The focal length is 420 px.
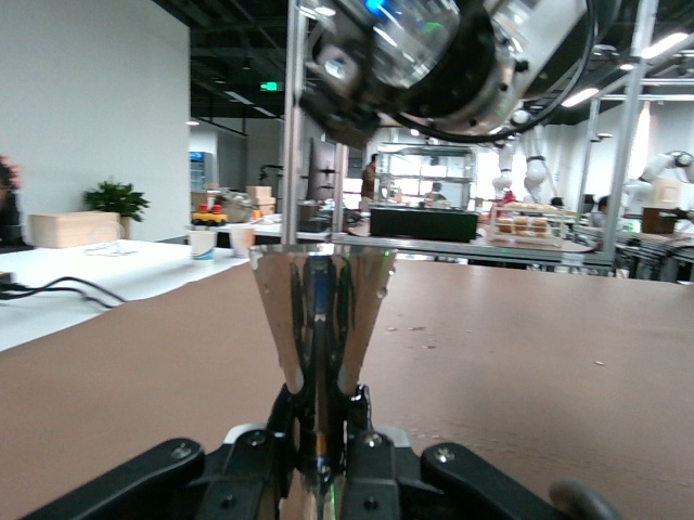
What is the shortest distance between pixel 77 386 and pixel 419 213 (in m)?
1.649

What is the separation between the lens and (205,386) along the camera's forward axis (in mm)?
412

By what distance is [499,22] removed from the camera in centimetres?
26.3

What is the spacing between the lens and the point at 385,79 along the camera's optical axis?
0.864ft

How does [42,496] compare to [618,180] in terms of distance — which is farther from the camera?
[618,180]

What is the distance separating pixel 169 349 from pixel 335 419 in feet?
1.424

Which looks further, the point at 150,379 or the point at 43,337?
the point at 43,337

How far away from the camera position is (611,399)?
433 mm

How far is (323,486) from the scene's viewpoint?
119 mm

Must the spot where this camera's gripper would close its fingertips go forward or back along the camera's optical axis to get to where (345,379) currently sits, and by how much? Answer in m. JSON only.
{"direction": "back", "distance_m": 0.049}

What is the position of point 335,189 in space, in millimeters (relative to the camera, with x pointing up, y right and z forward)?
(347, -68, 1933)

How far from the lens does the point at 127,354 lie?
1.547 ft

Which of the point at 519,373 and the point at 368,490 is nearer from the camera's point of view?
the point at 368,490

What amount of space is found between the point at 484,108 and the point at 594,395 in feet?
1.089

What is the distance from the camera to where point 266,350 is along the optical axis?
510mm

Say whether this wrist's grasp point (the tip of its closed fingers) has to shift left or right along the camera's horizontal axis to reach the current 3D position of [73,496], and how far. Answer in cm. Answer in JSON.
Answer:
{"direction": "left", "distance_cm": 5.2}

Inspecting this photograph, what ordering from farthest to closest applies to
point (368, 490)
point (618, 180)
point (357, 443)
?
1. point (618, 180)
2. point (357, 443)
3. point (368, 490)

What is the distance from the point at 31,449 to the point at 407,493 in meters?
0.321

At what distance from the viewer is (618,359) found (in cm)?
54.9

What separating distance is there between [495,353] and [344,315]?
1.604 feet

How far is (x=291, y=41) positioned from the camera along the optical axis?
1.197 meters

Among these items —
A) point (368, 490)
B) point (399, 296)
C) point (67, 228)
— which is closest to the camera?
point (368, 490)

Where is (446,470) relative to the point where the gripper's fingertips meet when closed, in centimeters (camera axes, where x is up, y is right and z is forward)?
(1.1, 3.4, -6.0)

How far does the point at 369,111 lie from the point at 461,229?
1.700 metres

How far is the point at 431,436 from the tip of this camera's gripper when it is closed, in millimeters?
216

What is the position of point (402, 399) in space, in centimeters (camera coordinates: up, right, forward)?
(-13.1, 5.1, 40.8)

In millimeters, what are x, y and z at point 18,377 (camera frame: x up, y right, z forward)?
(-110, -322, 405)
